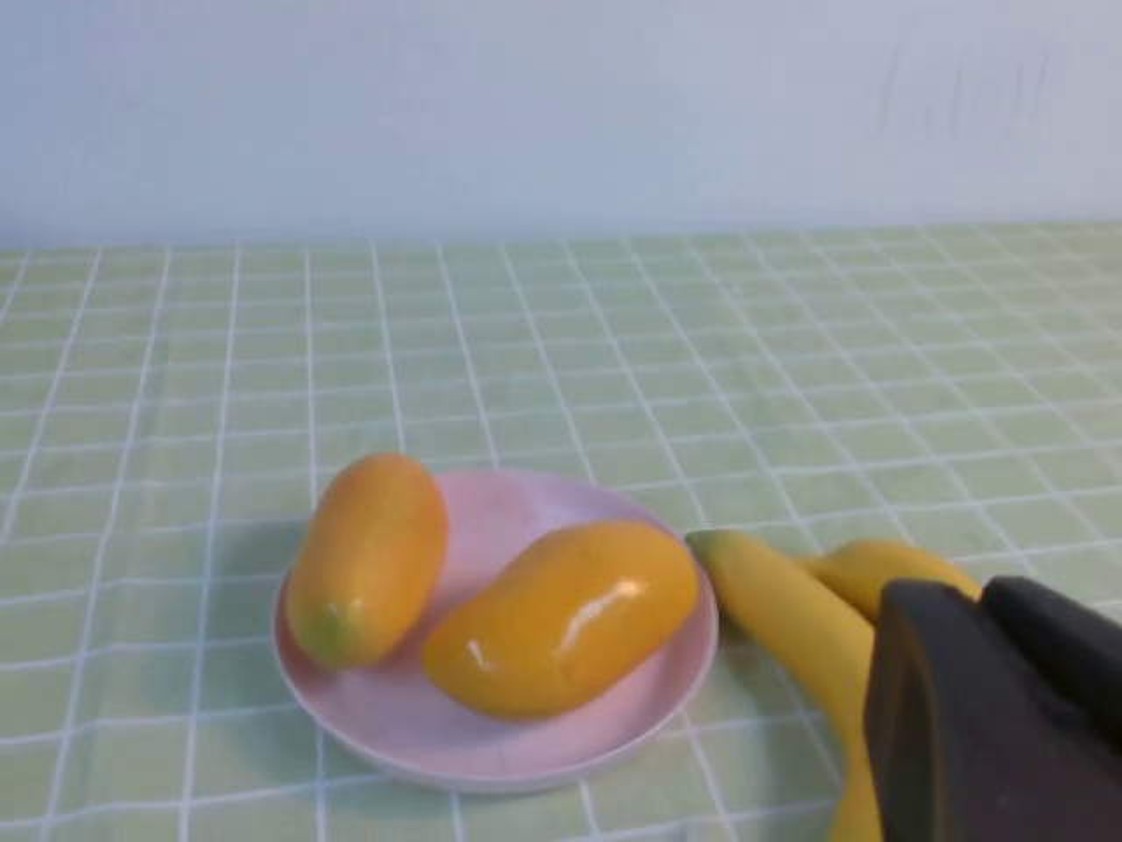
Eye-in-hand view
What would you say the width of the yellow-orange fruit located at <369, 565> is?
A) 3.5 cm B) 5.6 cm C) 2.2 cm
B
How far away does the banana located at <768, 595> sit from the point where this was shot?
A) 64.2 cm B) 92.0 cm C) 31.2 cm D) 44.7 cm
D
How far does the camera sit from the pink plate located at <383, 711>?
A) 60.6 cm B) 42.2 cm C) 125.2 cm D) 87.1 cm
B
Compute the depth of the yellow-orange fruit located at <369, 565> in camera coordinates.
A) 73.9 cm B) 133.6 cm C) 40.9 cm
C
